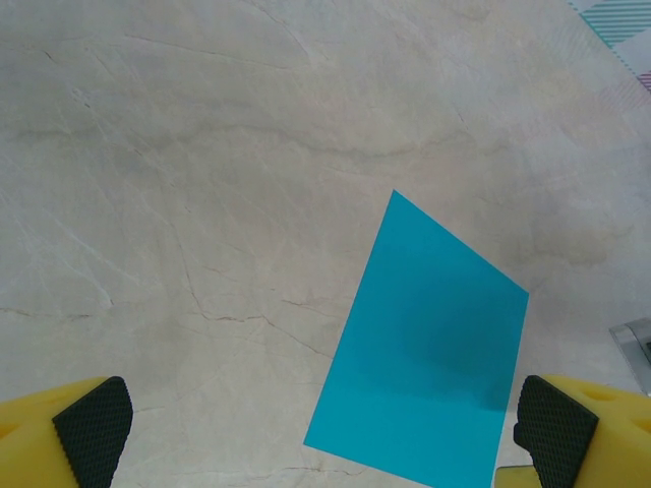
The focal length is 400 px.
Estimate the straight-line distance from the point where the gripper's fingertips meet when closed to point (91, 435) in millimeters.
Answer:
49

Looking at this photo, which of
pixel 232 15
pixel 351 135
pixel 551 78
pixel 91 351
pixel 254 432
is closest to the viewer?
pixel 91 351

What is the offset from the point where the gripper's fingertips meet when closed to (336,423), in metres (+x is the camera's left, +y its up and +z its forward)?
(-0.010, -0.080, 0.165)

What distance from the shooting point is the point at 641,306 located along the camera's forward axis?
51.8 centimetres

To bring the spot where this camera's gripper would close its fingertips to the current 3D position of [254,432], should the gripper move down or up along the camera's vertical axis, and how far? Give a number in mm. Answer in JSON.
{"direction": "down", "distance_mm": 73}

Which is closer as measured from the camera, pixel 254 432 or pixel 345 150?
pixel 254 432

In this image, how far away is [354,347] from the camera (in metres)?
0.27

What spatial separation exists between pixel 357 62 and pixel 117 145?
0.612 feet

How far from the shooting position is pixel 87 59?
0.20m

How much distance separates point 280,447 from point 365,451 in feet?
0.21

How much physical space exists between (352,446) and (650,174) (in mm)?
617

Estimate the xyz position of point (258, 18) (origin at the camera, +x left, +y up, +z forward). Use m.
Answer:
(0.040, 0.150, 0.262)

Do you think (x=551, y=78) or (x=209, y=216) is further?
(x=551, y=78)

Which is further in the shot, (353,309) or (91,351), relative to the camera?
(353,309)

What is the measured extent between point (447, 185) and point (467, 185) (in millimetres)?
27

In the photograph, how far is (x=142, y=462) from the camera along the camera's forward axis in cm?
19.7

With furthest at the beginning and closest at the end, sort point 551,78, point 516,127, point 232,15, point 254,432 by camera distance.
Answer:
1. point 551,78
2. point 516,127
3. point 232,15
4. point 254,432

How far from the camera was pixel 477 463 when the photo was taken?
0.32 meters

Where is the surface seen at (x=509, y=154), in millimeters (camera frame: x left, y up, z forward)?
(-189, 91, 396)

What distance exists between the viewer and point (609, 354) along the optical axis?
1.505 ft

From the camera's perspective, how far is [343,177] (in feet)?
0.93

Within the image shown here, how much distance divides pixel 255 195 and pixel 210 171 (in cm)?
3.1

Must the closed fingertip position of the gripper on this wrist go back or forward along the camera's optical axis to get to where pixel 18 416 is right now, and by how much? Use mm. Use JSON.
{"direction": "back", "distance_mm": 21}

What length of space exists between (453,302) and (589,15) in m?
0.49

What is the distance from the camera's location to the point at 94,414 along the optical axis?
80 mm

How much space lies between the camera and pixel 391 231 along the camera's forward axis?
30.1 centimetres

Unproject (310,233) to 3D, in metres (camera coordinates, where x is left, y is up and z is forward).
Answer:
(0.006, 0.008, 0.264)
